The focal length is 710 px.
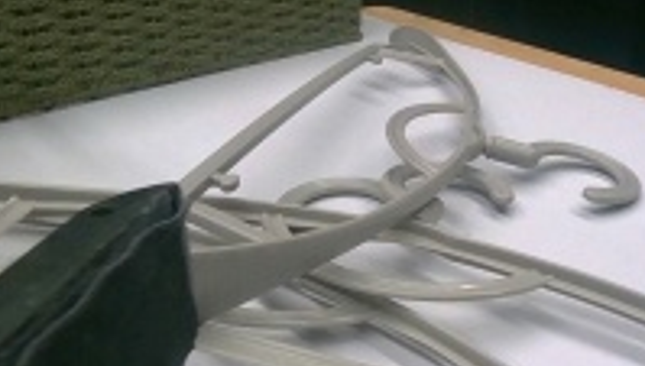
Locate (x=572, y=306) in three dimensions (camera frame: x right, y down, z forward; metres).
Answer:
(0.099, 0.049, 0.267)

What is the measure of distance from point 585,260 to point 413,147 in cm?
14.3

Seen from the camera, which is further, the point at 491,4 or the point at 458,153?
the point at 491,4

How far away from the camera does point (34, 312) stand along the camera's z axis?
0.07 meters

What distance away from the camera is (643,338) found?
0.25m

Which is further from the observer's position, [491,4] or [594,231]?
[491,4]

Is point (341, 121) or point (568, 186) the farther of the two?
point (341, 121)

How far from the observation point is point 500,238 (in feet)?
1.04

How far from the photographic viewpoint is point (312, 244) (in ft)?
0.82

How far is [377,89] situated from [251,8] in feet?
0.40

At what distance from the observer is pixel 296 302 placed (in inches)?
10.95

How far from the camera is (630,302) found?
24.3cm

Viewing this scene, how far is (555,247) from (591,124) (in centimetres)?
15.9

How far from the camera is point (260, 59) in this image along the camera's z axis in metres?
0.57

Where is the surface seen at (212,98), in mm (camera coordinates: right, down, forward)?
(-72, -57, 496)

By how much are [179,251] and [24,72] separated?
420mm

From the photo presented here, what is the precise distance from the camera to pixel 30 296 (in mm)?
70

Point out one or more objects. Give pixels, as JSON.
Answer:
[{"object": "hangers", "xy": [293, 247]}]
